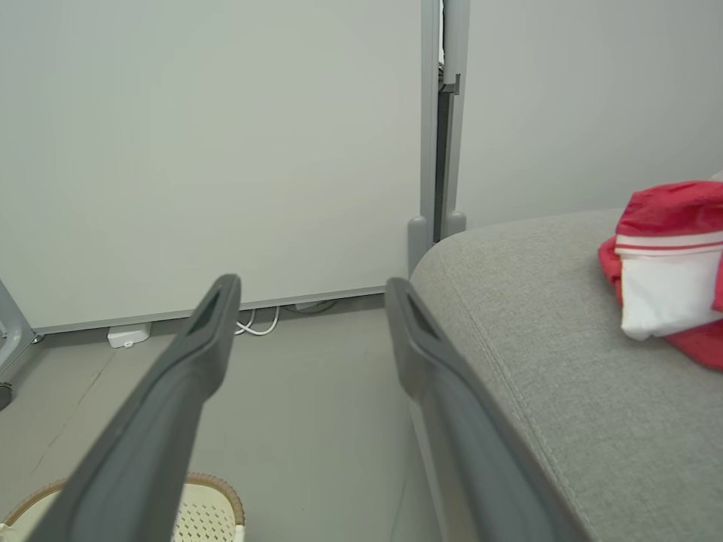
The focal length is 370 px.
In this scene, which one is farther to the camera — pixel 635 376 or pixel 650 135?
pixel 650 135

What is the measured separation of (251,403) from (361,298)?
387mm

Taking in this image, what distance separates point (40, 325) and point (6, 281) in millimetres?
132

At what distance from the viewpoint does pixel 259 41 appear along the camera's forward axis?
579 millimetres

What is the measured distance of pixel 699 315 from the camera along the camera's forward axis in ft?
0.808

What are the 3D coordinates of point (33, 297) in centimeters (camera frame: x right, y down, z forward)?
(-75.9, 6.3, 75.1)

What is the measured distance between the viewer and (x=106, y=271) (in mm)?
745

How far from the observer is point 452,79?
2.164 feet

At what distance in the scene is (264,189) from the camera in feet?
2.318

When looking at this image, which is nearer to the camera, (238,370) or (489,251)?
(489,251)

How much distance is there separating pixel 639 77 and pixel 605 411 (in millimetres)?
718

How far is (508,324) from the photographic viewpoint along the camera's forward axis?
1.063 ft

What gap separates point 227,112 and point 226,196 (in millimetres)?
158

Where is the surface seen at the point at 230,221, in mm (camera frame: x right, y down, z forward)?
(-270, -102, 731)

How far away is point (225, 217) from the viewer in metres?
0.724

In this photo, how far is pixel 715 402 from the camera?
0.229m

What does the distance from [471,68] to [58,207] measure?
82.8 centimetres

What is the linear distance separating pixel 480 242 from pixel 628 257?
159 mm

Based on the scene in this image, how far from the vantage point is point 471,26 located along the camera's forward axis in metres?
0.618

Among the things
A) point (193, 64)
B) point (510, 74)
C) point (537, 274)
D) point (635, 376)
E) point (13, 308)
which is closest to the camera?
point (635, 376)

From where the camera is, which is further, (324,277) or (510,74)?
(324,277)

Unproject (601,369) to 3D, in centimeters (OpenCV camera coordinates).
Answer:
(16.0, 6.7, 26.5)

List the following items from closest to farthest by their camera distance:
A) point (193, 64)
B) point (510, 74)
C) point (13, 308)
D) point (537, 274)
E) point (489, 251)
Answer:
point (537, 274), point (489, 251), point (193, 64), point (510, 74), point (13, 308)
